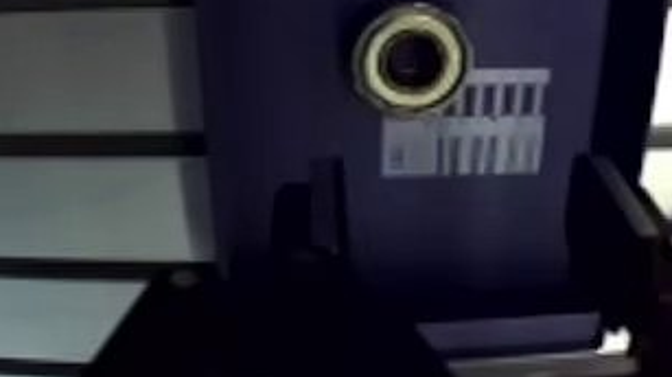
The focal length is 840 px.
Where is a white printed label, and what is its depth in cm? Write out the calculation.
Pixel: (478, 141)
Edges: (384, 122), (543, 122)
Apparent size = 543 - 384 = 159 px
True size ≈ 5.0 cm
Depth = focal length * true size / apparent size = 840 * 5.0 / 159 = 26.4 cm
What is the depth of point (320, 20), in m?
0.237
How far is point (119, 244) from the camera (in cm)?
27.8
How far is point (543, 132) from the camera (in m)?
0.253
